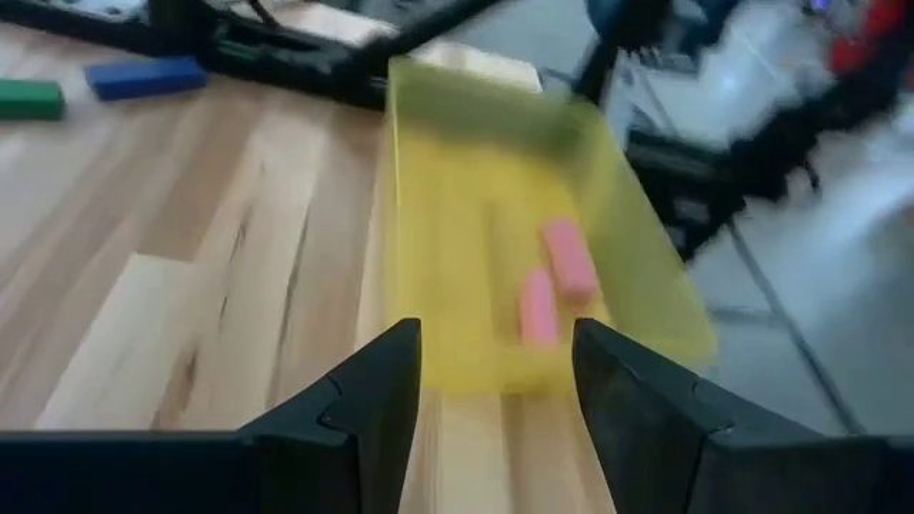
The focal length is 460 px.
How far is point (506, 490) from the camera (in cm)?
23.9
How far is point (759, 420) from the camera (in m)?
0.062
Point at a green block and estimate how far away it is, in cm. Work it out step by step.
Position in the image: (30, 97)
Edges: (32, 80), (32, 119)
Apparent span = 119 - 80 = 39 px
Physical span ≈ 2.7 cm
Distance = focal length · physical span / apparent span = 460 · 2.7 / 39 = 31.8 cm
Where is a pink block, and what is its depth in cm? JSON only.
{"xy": [566, 244], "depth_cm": 35.3}
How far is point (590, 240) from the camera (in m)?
0.382
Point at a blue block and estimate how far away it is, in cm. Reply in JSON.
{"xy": [169, 76], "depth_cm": 35.0}
